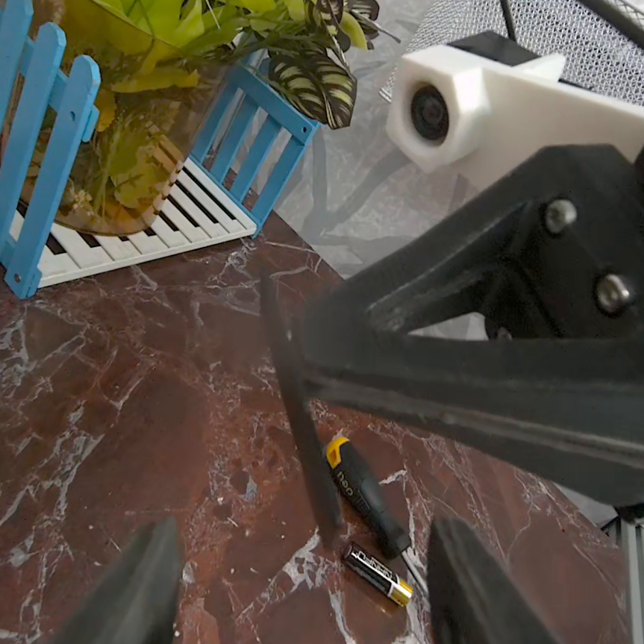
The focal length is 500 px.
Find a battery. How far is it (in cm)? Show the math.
Position in the image: (376, 573)
Edge pixels: (348, 550), (410, 600)
Size in the image = √((410 − 348)² + (600 − 550)²) = 80 px
Actual size ≈ 5.2 cm
Distance = focal length × actual size / size in the image = 500 × 5.2 / 80 = 32.5 cm
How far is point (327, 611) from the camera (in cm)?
31.0
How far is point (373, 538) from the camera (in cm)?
37.1
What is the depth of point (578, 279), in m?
0.111
